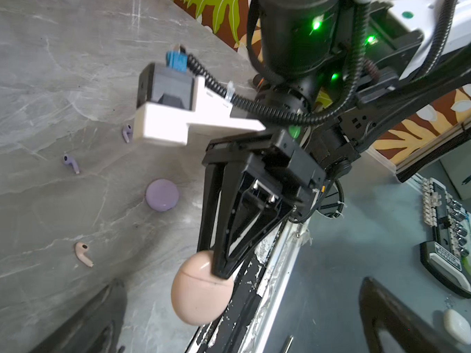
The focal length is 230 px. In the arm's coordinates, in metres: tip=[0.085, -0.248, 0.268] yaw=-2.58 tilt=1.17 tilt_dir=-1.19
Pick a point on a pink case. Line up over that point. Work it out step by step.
Pink case: at (199, 294)
Where the gripper would land: (186, 320)
Gap right in the image ~ 0.005 m
Gap up in the image ~ 0.015 m
Image right, in the arm's axes = (cos(yaw), sin(yaw)) = (cos(-2.58), sin(-2.58)) = (-0.846, -0.533)
Image up, in the arm's axes = (-sin(yaw), cos(yaw)) = (0.533, -0.846)
Move = gap right * image right + gap up * image up = 0.005 * (-0.846, -0.533) + 0.015 * (0.533, -0.846) = (0.004, -0.015) m
Goal = tip + move = (0.085, -0.248) + (0.004, -0.015) = (0.089, -0.263) m
Distance to move = sqrt(0.004**2 + (-0.015)**2) = 0.016 m
Already lined up (within 0.02 m)? 0.016 < 0.02, so yes
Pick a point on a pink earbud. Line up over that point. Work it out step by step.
Pink earbud: at (81, 255)
Where the gripper would land: (186, 320)
Gap right in the image ~ -0.109 m
Gap up in the image ~ 0.077 m
Image right, in the arm's axes = (cos(yaw), sin(yaw)) = (cos(-2.58), sin(-2.58)) = (-0.846, -0.533)
Image up, in the arm's axes = (-sin(yaw), cos(yaw)) = (0.533, -0.846)
Move = gap right * image right + gap up * image up = -0.109 * (-0.846, -0.533) + 0.077 * (0.533, -0.846) = (0.133, -0.007) m
Goal = tip + move = (0.085, -0.248) + (0.133, -0.007) = (0.218, -0.255) m
Distance to move = sqrt(0.133**2 + (-0.007)**2) = 0.133 m
Already lined up (within 0.02 m)? 0.133 >= 0.02, so no
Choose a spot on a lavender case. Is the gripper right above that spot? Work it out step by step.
Lavender case: at (162, 195)
Where the gripper would land: (186, 320)
Gap right in the image ~ -0.028 m
Gap up in the image ~ 0.166 m
Image right, in the arm's axes = (cos(yaw), sin(yaw)) = (cos(-2.58), sin(-2.58)) = (-0.846, -0.533)
Image up, in the arm's axes = (-sin(yaw), cos(yaw)) = (0.533, -0.846)
Move = gap right * image right + gap up * image up = -0.028 * (-0.846, -0.533) + 0.166 * (0.533, -0.846) = (0.112, -0.126) m
Goal = tip + move = (0.085, -0.248) + (0.112, -0.126) = (0.197, -0.374) m
Distance to move = sqrt(0.112**2 + (-0.126)**2) = 0.169 m
Lined up (within 0.02 m)? 0.169 >= 0.02, so no
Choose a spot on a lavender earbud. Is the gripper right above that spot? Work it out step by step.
Lavender earbud: at (72, 162)
Where the gripper would land: (186, 320)
Gap right in the image ~ -0.164 m
Gap up in the image ~ 0.195 m
Image right, in the arm's axes = (cos(yaw), sin(yaw)) = (cos(-2.58), sin(-2.58)) = (-0.846, -0.533)
Image up, in the arm's axes = (-sin(yaw), cos(yaw)) = (0.533, -0.846)
Move = gap right * image right + gap up * image up = -0.164 * (-0.846, -0.533) + 0.195 * (0.533, -0.846) = (0.243, -0.078) m
Goal = tip + move = (0.085, -0.248) + (0.243, -0.078) = (0.328, -0.326) m
Distance to move = sqrt(0.243**2 + (-0.078)**2) = 0.255 m
Lined up (within 0.02 m)? 0.255 >= 0.02, so no
